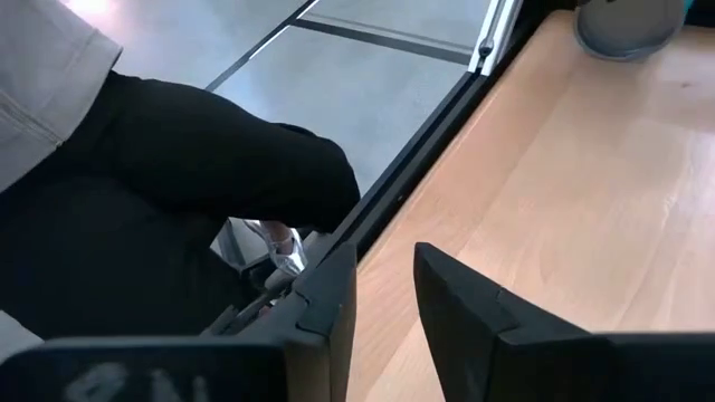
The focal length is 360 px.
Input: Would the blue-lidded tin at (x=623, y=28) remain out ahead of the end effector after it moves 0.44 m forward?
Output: Nope
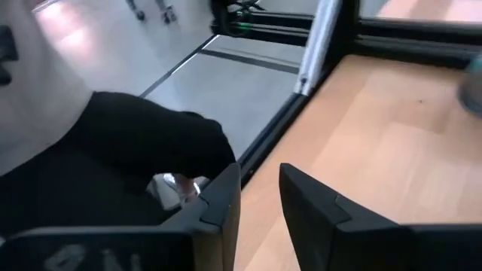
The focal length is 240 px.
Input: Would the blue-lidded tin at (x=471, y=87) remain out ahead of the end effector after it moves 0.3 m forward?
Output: Nope
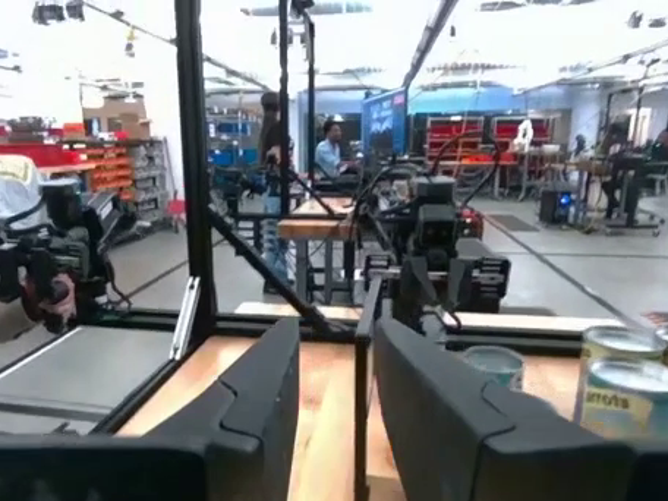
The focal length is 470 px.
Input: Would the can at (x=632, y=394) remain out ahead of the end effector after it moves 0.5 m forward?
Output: Nope
